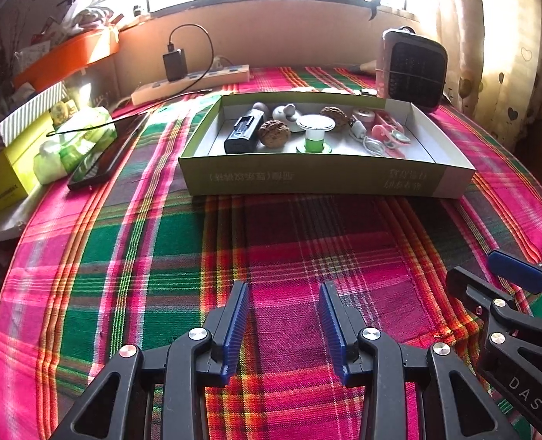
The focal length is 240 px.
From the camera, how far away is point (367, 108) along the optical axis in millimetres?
252

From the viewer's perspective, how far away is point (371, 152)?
8.42 inches

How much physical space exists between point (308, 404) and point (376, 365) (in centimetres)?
5.1

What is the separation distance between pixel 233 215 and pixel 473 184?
0.245m

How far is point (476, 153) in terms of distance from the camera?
23.1 cm

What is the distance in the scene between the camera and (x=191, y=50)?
470 mm

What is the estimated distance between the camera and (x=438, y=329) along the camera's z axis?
0.101 m

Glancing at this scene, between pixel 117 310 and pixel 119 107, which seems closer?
pixel 117 310

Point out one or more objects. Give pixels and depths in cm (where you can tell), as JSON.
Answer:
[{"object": "shallow cardboard box", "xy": [323, 177], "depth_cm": 16.4}, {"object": "black rectangular gadget", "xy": [244, 130], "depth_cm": 21.0}, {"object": "tissue pack", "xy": [71, 143]}, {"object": "phone", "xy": [102, 154], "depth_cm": 27.4}, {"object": "walnut", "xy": [274, 133], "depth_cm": 20.9}, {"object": "counter", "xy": [90, 267], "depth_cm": 14.3}]

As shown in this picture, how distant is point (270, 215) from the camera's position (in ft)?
0.547

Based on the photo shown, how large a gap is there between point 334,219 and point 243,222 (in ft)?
0.206

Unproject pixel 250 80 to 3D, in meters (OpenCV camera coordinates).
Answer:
(-0.044, -0.281, 0.424)

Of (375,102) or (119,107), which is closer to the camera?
(375,102)

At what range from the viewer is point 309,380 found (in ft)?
0.308

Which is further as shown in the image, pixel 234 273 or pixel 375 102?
pixel 375 102

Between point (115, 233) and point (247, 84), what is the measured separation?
1.199 feet

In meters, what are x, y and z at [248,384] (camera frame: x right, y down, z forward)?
(-0.012, 0.078, 0.094)

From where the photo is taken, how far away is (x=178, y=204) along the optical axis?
0.180 metres
